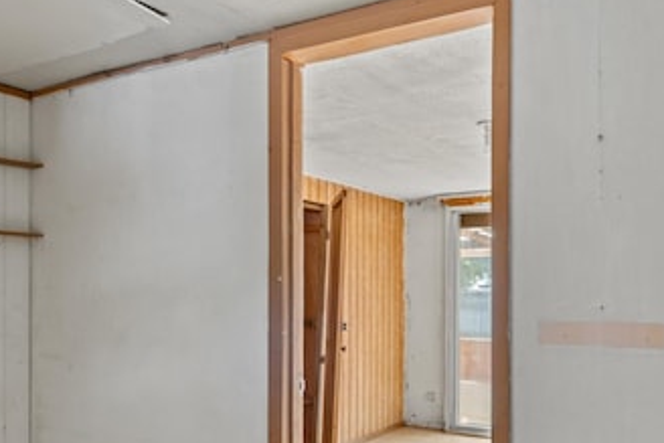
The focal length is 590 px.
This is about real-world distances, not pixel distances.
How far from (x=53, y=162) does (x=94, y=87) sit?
1.55 feet

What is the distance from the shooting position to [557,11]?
1797mm

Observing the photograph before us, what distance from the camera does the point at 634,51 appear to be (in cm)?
164

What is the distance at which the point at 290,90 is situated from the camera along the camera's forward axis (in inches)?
98.1

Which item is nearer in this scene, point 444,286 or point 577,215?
point 577,215

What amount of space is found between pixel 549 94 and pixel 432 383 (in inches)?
189

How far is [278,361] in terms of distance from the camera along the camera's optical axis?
93.2 inches

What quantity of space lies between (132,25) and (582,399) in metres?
2.18

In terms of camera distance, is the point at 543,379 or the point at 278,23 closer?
the point at 543,379

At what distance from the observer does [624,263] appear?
1.60 metres

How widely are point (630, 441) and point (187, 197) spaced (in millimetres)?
2031

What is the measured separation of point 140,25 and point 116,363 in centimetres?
149

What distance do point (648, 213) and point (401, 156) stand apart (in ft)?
9.55

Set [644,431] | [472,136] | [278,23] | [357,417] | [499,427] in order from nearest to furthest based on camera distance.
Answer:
[644,431] < [499,427] < [278,23] < [472,136] < [357,417]

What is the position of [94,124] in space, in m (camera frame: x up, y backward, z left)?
(0.45, -3.20, 1.11)

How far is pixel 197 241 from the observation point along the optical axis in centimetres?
270

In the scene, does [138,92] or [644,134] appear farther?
[138,92]

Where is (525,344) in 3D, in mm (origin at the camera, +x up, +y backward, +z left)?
(-386, -1755, -606)

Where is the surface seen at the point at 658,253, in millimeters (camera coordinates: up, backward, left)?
(-88, -1543, -925)

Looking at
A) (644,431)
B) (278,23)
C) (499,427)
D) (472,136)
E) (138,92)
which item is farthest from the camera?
(472,136)

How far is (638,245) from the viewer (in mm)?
1577

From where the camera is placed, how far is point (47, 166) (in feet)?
11.2

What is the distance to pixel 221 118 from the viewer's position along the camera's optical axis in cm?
267
